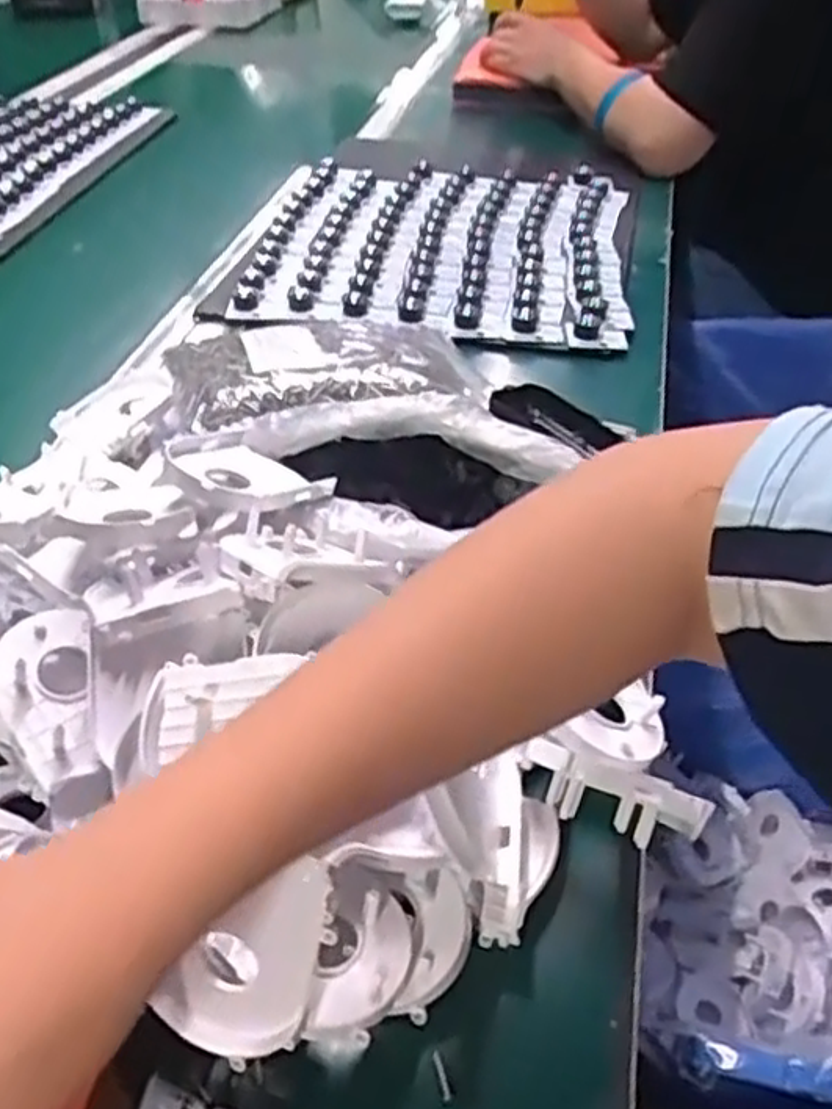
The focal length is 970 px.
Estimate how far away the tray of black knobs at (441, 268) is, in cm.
91.7
